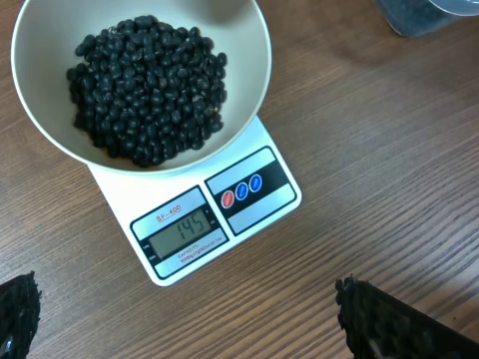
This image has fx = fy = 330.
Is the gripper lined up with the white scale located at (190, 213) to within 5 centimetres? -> Nope
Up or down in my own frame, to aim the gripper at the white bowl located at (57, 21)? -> Up
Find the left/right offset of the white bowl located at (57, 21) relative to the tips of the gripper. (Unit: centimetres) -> 10.2 centimetres left
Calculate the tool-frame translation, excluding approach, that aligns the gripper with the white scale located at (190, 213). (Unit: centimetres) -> 0.5 centimetres left and 7.5 centimetres down
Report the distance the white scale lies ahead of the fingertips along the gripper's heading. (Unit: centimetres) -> 16.5 centimetres
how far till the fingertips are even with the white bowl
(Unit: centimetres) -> 19.2 centimetres
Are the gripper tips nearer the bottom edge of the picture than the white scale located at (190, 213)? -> Yep
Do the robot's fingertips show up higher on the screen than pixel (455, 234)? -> Nope
